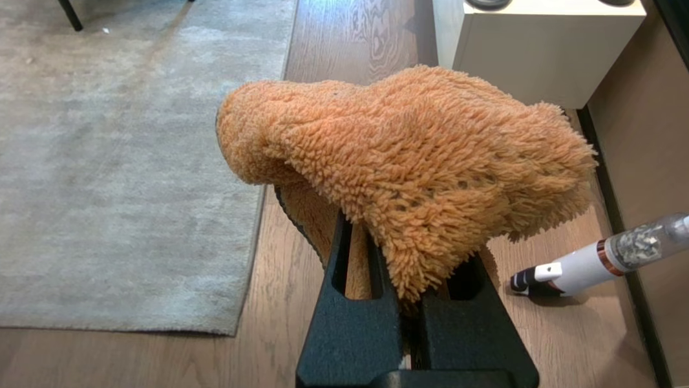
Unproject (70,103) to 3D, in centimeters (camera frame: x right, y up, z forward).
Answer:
(-85.5, 28.4, 128.9)

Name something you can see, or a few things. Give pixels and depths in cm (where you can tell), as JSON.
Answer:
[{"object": "fluffy orange cloth", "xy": [415, 150]}, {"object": "floor", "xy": [280, 363], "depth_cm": 92.1}]

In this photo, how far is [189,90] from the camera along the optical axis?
1.305m

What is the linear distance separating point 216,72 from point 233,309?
776 millimetres

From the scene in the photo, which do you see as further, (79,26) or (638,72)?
(79,26)

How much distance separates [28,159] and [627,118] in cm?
162.5

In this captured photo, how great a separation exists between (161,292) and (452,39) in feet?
3.069

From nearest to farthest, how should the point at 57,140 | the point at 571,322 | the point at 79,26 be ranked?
the point at 571,322 < the point at 57,140 < the point at 79,26

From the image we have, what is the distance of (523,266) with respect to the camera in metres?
1.014

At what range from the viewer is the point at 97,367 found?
0.925m

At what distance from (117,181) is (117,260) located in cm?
23.9

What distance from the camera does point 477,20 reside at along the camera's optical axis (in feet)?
2.874

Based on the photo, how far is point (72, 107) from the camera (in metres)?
1.280

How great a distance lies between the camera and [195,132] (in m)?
1.224

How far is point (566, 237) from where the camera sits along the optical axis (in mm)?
1050

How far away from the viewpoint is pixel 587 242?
41.05 inches

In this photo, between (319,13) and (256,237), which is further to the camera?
(319,13)

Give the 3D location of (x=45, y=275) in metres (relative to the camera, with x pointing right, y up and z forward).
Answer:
(-0.736, -0.199, 1.025)
